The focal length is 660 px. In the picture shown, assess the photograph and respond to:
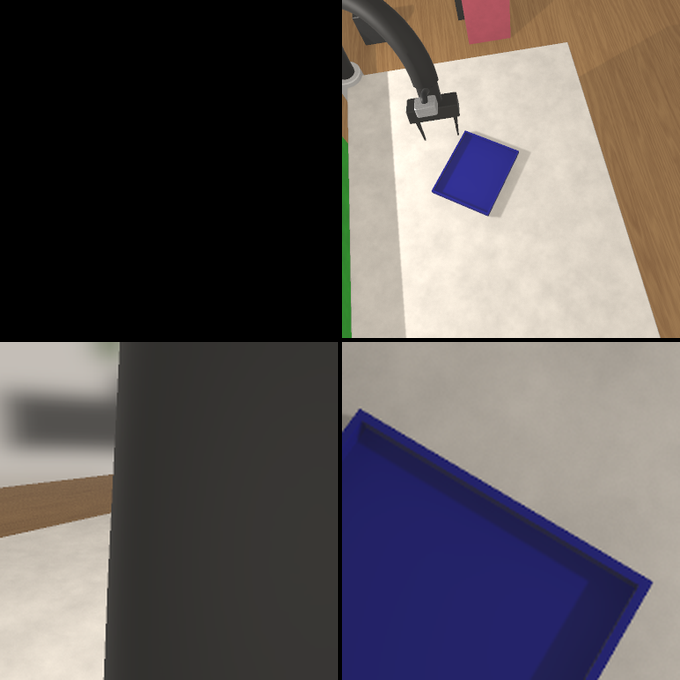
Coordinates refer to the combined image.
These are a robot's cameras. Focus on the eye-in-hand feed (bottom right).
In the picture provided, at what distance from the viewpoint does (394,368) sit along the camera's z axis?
0.355 meters

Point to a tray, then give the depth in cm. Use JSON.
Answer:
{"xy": [382, 667], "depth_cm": 31.3}

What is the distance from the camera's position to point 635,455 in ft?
1.116

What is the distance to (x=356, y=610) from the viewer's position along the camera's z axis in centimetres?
32.0

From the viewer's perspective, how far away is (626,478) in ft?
1.106

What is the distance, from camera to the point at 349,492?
335 mm

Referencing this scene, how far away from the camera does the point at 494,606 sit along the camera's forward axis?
319 mm

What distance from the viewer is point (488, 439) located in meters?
0.344

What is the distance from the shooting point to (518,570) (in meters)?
0.323
